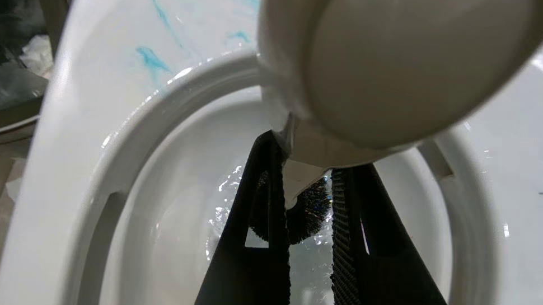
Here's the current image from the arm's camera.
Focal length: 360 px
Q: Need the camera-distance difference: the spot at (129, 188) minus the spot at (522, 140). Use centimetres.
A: approximately 4.1 cm
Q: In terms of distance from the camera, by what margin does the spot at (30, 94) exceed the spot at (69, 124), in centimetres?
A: approximately 18.1 cm
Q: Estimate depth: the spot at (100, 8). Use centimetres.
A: approximately 25.5 cm
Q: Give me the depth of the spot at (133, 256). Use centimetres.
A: approximately 31.5 cm
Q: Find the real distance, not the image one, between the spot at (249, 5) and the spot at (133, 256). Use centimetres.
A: approximately 23.0 cm
